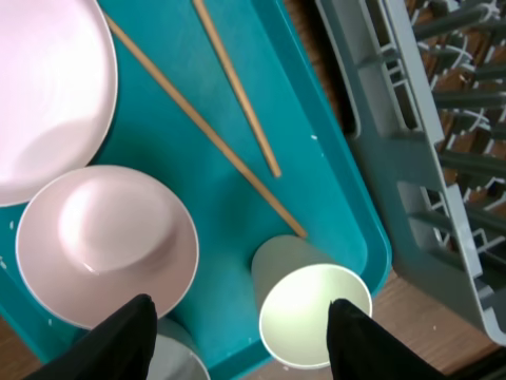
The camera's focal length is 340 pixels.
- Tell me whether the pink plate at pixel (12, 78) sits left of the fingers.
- yes
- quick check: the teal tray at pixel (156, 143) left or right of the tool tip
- left
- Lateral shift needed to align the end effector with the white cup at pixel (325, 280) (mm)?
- 59 mm to the right
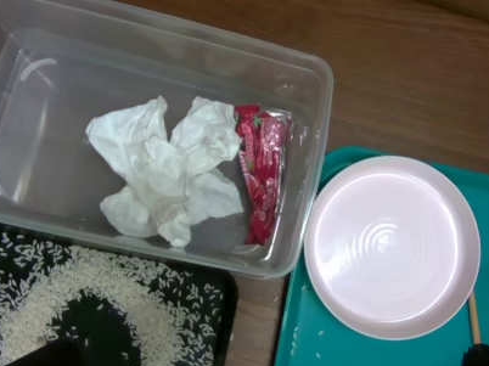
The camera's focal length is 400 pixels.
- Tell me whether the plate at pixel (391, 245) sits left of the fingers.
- no
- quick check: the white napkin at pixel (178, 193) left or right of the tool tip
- left
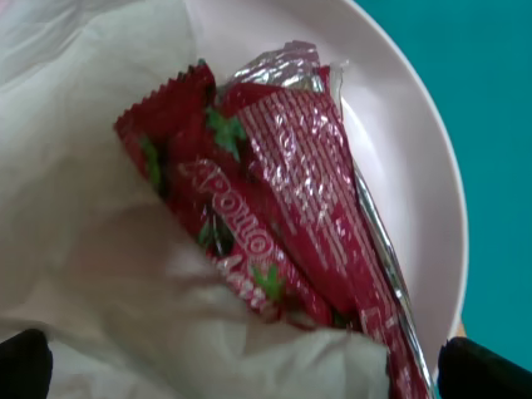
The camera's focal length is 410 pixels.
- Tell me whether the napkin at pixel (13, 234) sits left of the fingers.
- yes
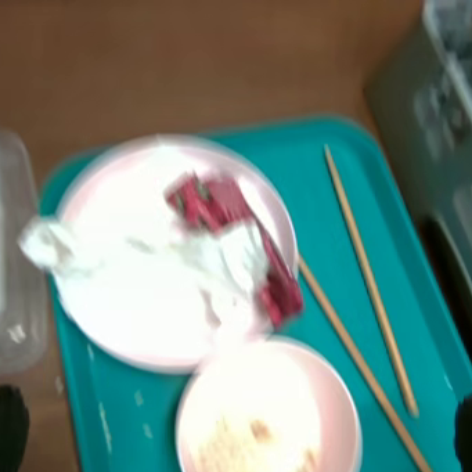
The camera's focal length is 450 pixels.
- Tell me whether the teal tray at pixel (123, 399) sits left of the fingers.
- yes
